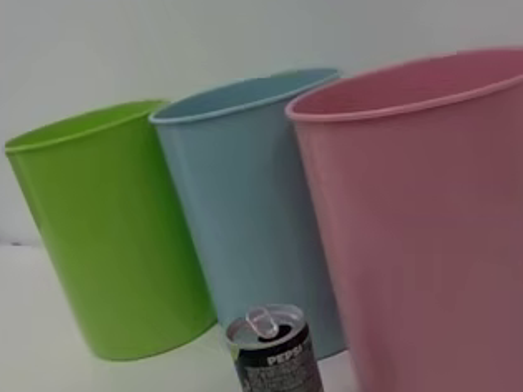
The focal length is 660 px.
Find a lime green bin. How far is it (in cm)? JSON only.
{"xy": [105, 203], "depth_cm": 58.0}
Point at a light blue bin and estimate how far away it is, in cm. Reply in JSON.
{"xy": [238, 175], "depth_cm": 49.8}
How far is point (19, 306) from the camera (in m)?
0.87
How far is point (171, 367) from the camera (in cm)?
61.4
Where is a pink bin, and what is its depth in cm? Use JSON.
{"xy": [440, 218], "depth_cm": 36.2}
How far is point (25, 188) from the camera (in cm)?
59.6
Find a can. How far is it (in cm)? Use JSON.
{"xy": [274, 359], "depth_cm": 39.6}
